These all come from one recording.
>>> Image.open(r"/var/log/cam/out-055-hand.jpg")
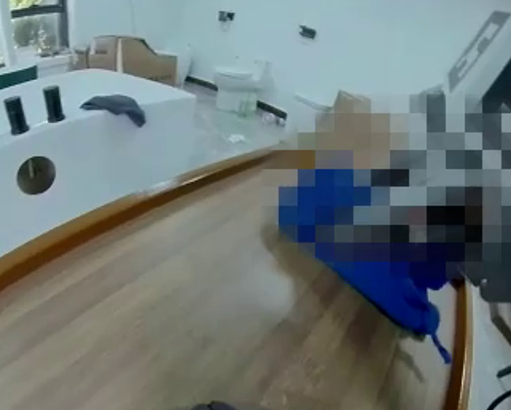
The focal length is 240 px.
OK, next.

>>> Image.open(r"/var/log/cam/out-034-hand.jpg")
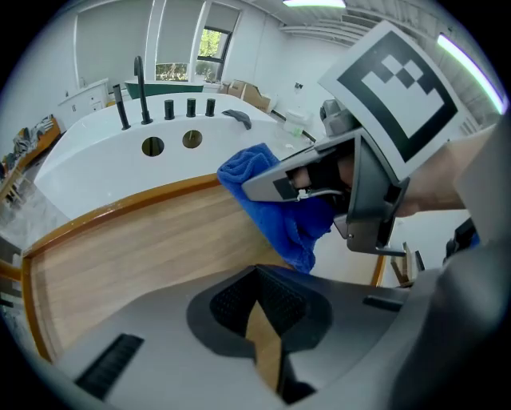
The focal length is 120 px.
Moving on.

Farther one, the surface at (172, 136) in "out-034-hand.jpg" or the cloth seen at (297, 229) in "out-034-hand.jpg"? surface at (172, 136) in "out-034-hand.jpg"
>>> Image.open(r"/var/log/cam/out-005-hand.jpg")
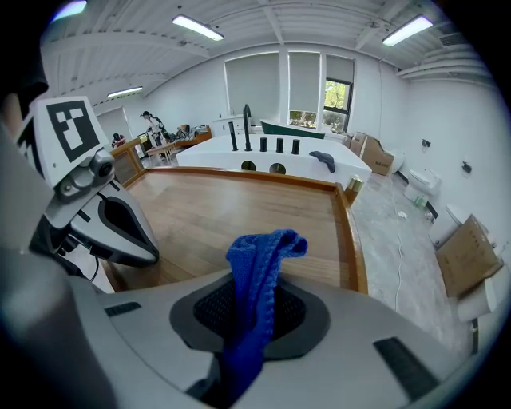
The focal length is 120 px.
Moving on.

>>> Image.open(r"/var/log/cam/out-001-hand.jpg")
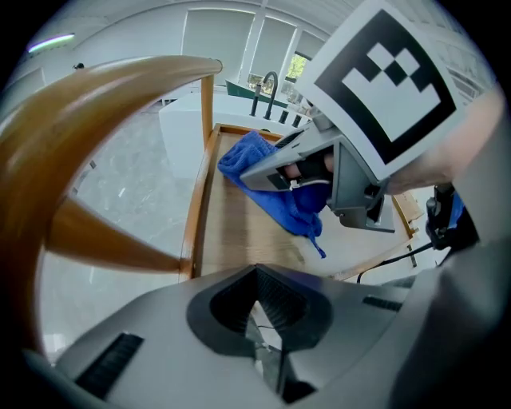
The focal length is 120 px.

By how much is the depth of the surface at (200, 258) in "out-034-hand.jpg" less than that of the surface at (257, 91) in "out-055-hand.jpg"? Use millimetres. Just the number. 2854
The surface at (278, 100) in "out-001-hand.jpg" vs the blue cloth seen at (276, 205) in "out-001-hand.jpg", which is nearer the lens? blue cloth seen at (276, 205) in "out-001-hand.jpg"
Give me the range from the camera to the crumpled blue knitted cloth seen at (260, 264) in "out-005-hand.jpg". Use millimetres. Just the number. 79
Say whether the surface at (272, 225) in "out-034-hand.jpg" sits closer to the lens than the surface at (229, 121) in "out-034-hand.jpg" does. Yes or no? Yes.
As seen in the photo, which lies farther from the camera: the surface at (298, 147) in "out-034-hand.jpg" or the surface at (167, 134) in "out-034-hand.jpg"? surface at (298, 147) in "out-034-hand.jpg"
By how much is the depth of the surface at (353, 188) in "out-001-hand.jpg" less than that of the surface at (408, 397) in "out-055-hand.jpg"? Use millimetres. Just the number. 55
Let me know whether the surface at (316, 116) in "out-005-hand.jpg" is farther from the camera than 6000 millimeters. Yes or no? No.
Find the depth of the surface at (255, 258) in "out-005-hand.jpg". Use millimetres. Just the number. 85
